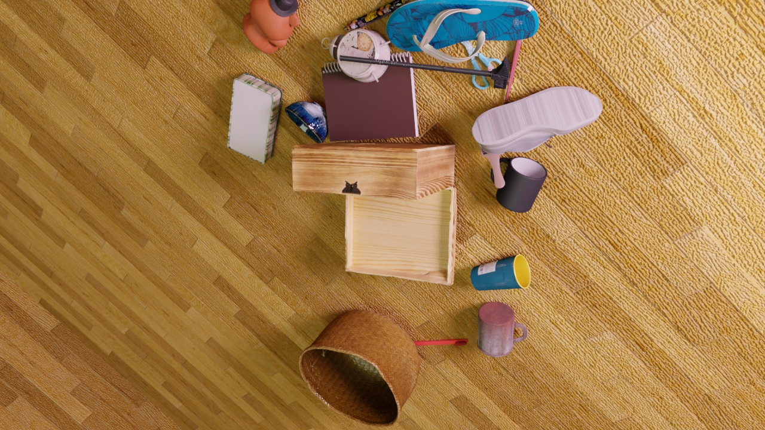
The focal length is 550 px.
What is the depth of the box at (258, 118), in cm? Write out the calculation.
Edge pixels: (259, 78), (247, 156)
Actual size parallel to the image plane ~ 19.3 cm
Size in pixels = sqrt((259 - 247)**2 + (156 - 78)**2) = 79 px
Depth = focal length * actual size / size in pixels = 550 * 19.3 / 79 = 134.4 cm
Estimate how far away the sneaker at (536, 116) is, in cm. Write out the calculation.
Edge pixels: (476, 141), (598, 98)
Actual size parallel to the image plane ~ 24.8 cm
Size in pixels = sqrt((598 - 476)**2 + (141 - 98)**2) = 129 px
Depth = focal length * actual size / size in pixels = 550 * 24.8 / 129 = 105.7 cm
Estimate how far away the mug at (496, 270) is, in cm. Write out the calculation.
Edge pixels: (470, 275), (530, 272)
Actual size parallel to the image plane ~ 13.9 cm
Size in pixels = sqrt((530 - 470)**2 + (275 - 272)**2) = 60 px
Depth = focal length * actual size / size in pixels = 550 * 13.9 / 60 = 127.4 cm
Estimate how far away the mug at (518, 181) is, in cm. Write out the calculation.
Edge pixels: (521, 157), (521, 213)
Actual size parallel to the image plane ~ 11.6 cm
Size in pixels = 213 - 157 = 56 px
Depth = focal length * actual size / size in pixels = 550 * 11.6 / 56 = 113.9 cm
